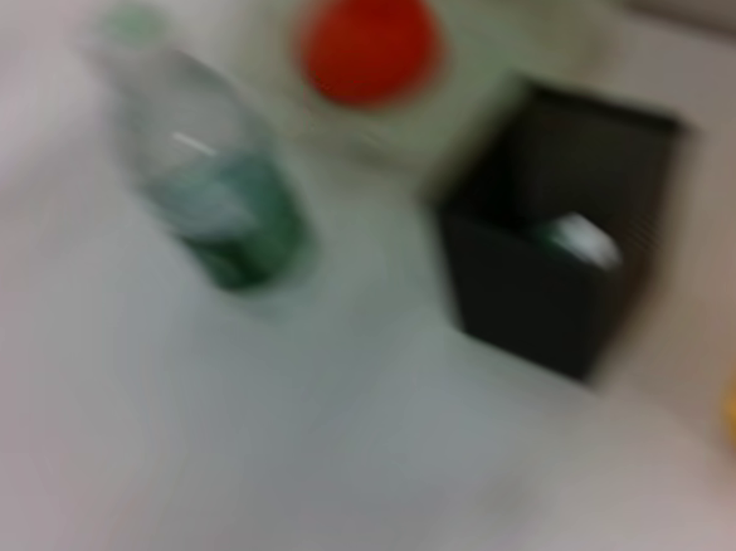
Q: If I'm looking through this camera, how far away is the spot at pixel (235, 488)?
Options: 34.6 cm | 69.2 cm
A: 34.6 cm
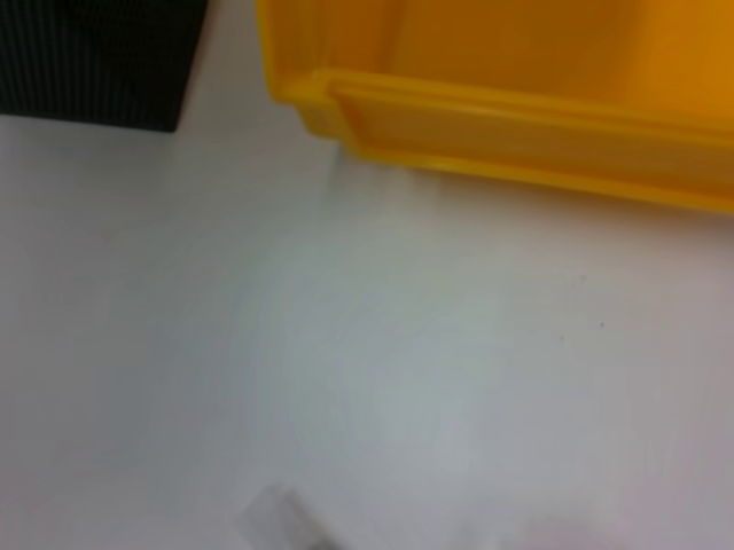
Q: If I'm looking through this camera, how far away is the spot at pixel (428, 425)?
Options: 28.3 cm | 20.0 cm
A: 20.0 cm
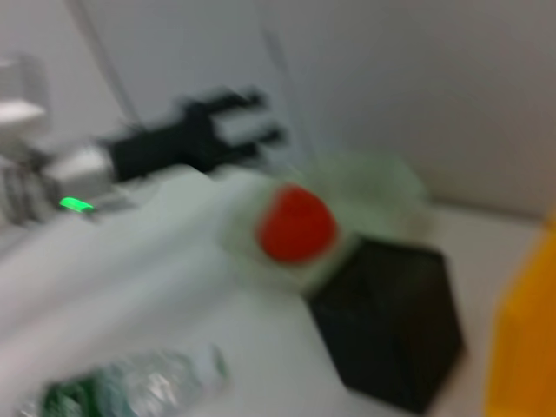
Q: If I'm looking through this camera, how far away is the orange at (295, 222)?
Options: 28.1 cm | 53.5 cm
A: 53.5 cm
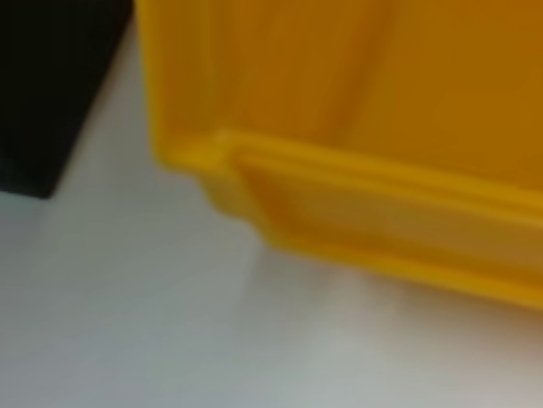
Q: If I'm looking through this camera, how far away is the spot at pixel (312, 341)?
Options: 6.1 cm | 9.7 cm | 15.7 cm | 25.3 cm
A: 25.3 cm
